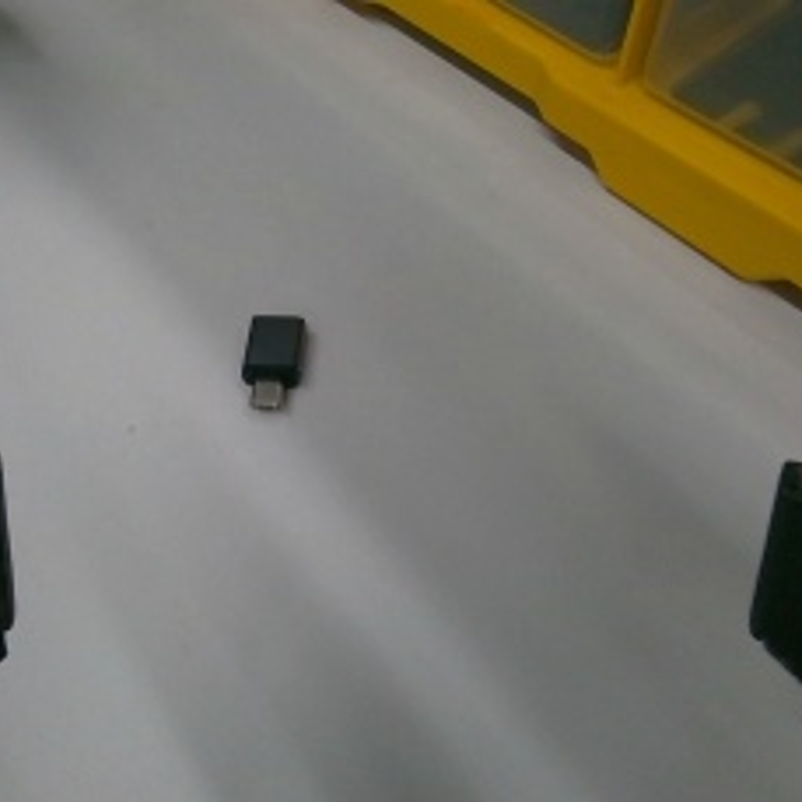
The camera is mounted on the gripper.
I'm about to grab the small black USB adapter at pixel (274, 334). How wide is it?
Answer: 1.5 centimeters
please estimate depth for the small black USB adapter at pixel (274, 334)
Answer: 19.9 centimeters
